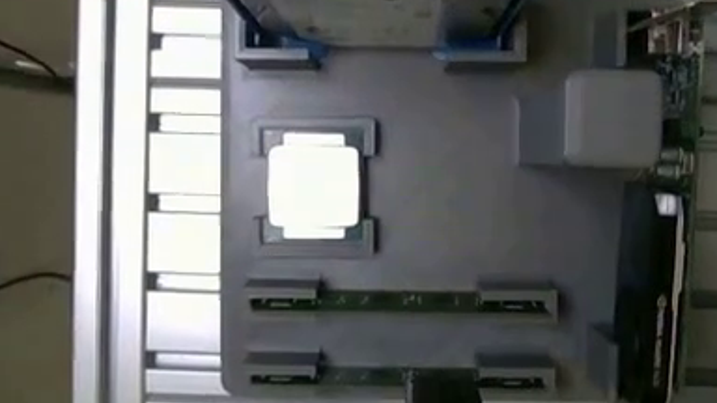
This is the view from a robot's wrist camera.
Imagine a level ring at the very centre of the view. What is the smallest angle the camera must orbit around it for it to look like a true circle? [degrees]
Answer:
about 5 degrees
